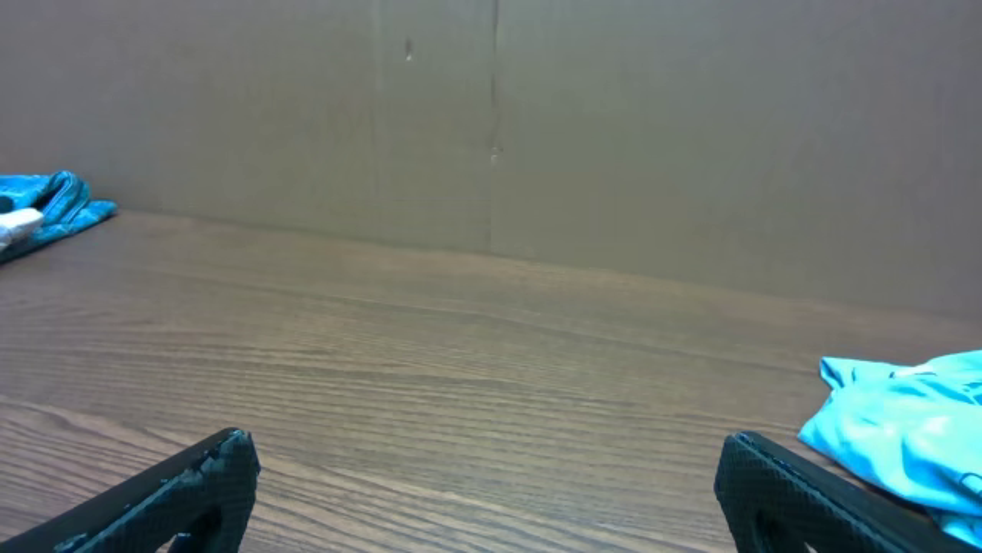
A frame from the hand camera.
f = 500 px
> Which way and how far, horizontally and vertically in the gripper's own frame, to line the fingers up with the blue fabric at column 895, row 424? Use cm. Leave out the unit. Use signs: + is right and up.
(27.7, -16.1)
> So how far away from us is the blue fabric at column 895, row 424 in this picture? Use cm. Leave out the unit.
33.5
